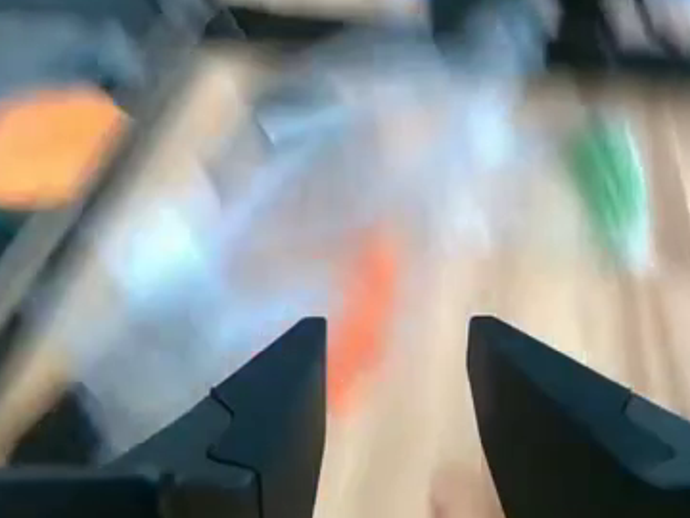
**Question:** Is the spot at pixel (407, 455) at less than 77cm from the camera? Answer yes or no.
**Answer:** Yes.

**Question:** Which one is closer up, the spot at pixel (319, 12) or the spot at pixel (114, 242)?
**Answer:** spot at pixel (114, 242)

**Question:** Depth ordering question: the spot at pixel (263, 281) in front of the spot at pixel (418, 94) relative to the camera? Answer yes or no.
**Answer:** Yes.

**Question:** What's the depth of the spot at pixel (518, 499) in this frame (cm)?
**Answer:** 8.7

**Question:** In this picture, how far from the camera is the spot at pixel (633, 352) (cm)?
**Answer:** 40.3

